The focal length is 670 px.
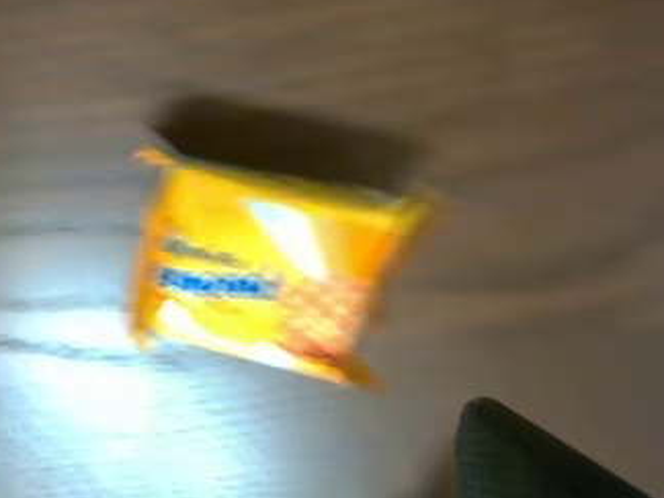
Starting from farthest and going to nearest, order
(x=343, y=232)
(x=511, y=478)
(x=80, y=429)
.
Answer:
(x=80, y=429)
(x=343, y=232)
(x=511, y=478)

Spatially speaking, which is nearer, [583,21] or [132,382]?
[583,21]

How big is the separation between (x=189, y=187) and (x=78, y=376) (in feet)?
0.275

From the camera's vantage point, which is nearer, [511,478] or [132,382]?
[511,478]

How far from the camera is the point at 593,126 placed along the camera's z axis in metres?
0.195

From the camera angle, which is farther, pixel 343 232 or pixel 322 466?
pixel 322 466

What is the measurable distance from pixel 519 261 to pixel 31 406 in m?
0.159

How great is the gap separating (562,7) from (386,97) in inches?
1.93

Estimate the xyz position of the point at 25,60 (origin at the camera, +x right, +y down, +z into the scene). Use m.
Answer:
(-0.085, -0.052, 0.170)

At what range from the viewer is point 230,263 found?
0.556ft

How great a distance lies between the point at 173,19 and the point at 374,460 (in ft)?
0.498

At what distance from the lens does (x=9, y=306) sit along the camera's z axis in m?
0.195

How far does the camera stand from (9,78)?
171 mm

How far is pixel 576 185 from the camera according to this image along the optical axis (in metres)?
0.200

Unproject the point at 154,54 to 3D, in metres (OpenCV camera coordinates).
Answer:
(-0.048, -0.053, 0.174)

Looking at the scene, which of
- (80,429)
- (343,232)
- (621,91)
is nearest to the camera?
(343,232)

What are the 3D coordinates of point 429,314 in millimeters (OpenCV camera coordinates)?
(28, 19, 210)

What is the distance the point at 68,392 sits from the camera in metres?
0.208

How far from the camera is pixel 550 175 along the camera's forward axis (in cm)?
19.8

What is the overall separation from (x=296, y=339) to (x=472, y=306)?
0.196 feet

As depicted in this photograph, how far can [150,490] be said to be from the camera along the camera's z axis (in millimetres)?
224

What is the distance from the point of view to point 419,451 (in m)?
0.227

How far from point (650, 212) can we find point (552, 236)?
0.027m
